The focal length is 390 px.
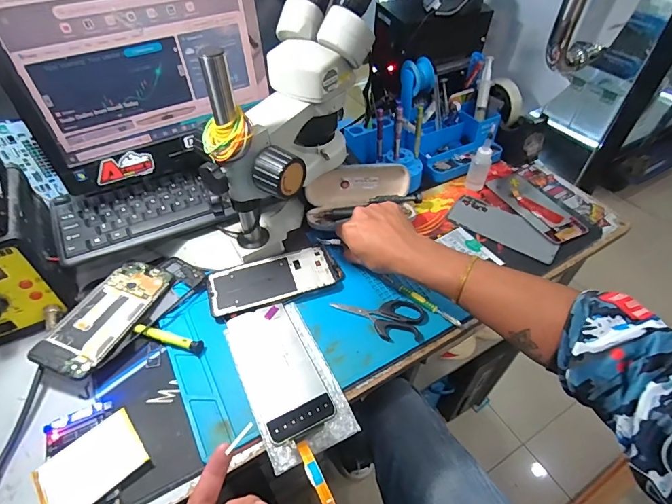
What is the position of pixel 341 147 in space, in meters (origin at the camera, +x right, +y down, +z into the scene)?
(0.007, -0.147, 0.542)

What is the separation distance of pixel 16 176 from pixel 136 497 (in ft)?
1.288

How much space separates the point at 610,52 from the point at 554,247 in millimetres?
1439

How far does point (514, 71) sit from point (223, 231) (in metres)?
0.619

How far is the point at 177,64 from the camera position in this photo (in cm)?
46.7

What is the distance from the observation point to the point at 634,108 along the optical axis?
142.2cm

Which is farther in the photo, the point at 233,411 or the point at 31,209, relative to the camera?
the point at 31,209

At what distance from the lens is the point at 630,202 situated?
169.2 cm

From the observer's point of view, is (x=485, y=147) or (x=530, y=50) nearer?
(x=485, y=147)

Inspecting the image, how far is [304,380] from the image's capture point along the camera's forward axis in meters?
0.421

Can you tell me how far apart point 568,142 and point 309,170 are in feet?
5.483

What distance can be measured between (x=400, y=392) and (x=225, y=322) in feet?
1.037

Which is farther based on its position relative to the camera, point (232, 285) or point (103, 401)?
point (232, 285)

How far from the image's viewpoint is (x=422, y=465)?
52.2cm

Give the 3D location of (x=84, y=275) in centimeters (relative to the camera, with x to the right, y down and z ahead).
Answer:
(-34.0, 3.2, 52.4)

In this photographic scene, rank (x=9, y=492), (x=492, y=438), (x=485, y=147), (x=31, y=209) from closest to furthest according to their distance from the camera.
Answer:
(x=9, y=492) < (x=31, y=209) < (x=485, y=147) < (x=492, y=438)

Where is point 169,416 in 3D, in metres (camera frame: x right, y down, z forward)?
(-0.172, 0.169, 0.400)

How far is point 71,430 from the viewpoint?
0.384m

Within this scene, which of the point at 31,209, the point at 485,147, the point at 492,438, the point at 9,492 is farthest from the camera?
the point at 492,438

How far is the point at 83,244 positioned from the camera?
48.6cm

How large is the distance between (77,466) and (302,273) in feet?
0.987

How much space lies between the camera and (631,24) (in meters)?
1.440

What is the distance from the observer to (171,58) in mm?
461
